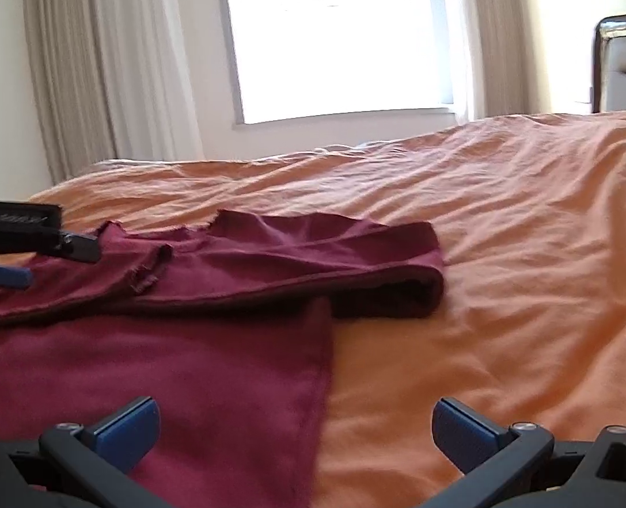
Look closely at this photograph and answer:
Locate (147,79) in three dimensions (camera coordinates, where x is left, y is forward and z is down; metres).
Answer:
(1.060, 2.480, -1.168)

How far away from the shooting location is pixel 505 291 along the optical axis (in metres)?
0.28

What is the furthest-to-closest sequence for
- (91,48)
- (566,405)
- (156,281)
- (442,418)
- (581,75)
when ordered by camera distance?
(91,48) → (581,75) → (156,281) → (566,405) → (442,418)

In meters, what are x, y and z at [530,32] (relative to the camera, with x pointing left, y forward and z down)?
(-1.398, 2.226, -1.461)

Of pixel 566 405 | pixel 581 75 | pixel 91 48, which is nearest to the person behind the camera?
pixel 566 405

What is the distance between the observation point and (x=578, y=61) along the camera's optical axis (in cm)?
176.5

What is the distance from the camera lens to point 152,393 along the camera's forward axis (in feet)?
0.72

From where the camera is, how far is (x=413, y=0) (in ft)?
8.73

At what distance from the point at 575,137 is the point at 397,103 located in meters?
2.43

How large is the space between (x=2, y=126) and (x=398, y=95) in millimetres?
2657

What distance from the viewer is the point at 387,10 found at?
2682 millimetres

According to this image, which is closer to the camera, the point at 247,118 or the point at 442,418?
the point at 442,418

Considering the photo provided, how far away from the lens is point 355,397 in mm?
212

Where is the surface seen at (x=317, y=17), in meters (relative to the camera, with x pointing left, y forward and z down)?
(-0.042, 2.661, -1.661)

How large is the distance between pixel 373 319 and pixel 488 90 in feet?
8.78

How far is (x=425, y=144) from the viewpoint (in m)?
0.78

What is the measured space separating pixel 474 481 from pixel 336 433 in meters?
0.13

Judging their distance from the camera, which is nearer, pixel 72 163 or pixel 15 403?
pixel 15 403

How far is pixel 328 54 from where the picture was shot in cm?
273.3

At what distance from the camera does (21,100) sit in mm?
2266

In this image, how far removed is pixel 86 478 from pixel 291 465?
118 millimetres

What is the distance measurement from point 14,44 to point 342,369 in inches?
125.48

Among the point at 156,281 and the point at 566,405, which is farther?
the point at 156,281
